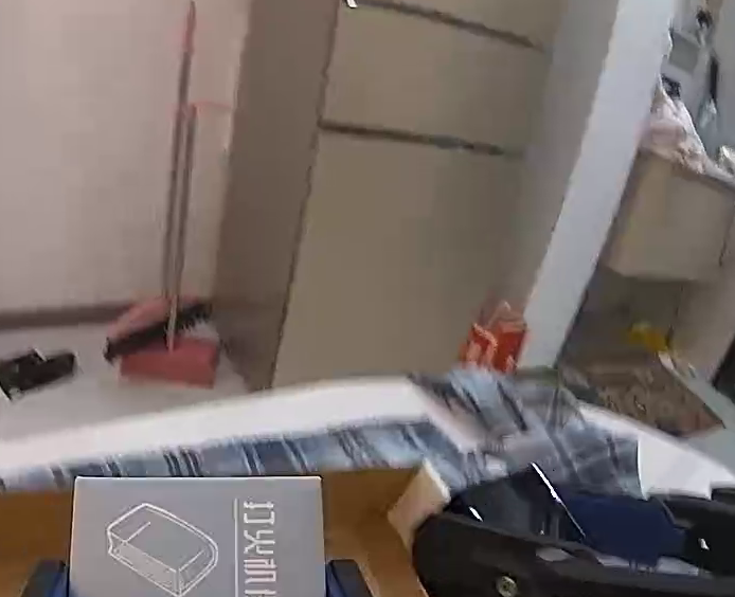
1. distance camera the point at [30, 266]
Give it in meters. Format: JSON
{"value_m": 1.46}
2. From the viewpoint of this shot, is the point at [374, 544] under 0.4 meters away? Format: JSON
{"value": true}
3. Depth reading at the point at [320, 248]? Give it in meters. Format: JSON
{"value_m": 1.30}
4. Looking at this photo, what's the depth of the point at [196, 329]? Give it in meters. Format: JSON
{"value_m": 1.68}
